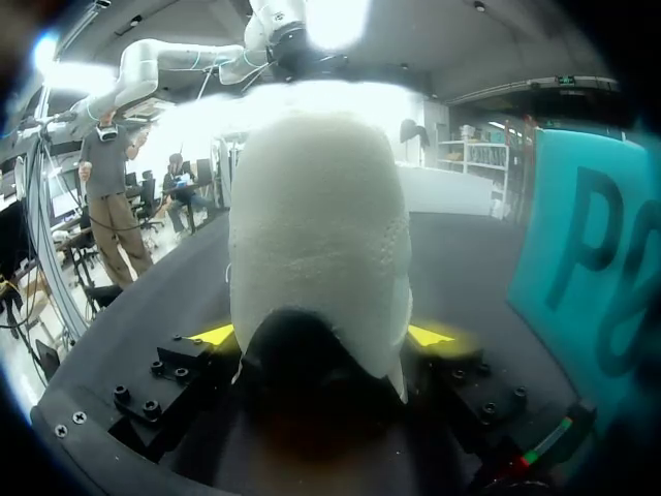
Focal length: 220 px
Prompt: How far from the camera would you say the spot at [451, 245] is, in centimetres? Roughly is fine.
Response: about 27 centimetres

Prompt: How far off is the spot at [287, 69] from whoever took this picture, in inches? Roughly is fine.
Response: about 125 inches

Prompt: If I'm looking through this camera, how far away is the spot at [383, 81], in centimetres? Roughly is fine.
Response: about 348 centimetres

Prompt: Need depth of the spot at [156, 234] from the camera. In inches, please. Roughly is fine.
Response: about 113 inches

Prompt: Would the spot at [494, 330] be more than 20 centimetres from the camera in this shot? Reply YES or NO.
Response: NO

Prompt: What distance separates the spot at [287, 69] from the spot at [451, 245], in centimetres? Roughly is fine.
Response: about 468 centimetres

